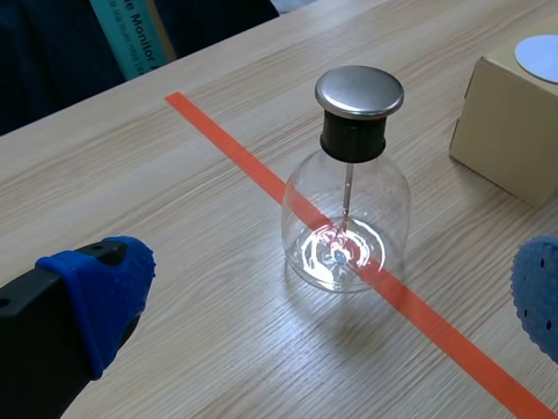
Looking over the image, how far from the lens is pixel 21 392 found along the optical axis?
74mm

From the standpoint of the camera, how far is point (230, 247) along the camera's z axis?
0.382 m

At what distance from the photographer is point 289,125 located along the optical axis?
0.484 m

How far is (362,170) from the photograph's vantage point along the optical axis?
0.282 meters

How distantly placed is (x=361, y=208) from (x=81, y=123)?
360mm

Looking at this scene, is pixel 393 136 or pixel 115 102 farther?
pixel 115 102

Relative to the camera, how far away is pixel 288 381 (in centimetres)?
30.1

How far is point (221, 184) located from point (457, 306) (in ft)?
0.765

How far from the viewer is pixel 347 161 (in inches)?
10.76

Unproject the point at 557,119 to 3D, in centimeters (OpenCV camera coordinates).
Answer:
(20.6, -6.7, 33.0)

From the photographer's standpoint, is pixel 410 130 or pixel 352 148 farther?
pixel 410 130

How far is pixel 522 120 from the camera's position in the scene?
1.162ft

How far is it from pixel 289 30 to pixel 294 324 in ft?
1.420

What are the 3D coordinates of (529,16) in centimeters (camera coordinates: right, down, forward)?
(33.4, -25.7, 60.4)

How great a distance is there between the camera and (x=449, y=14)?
622 millimetres

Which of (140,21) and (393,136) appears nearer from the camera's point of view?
(393,136)

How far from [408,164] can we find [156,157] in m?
0.247

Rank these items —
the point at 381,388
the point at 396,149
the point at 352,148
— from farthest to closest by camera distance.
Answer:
1. the point at 396,149
2. the point at 381,388
3. the point at 352,148

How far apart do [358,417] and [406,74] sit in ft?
1.299

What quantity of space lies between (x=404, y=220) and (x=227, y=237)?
15.2 cm

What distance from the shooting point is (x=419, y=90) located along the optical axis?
0.510 meters

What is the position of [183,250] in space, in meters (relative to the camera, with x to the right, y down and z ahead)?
(-0.080, 0.035, 0.383)

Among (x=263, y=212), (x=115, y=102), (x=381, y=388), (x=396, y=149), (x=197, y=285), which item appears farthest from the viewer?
(x=115, y=102)
